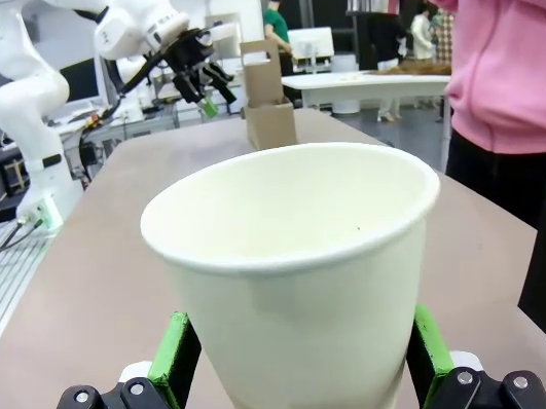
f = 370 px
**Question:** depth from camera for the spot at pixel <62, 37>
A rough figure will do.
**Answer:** 530 centimetres

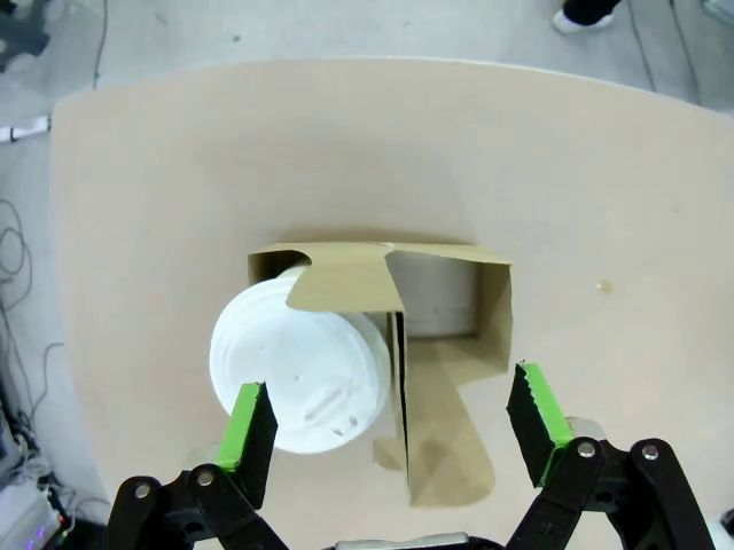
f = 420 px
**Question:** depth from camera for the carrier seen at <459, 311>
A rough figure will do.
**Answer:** 37 centimetres

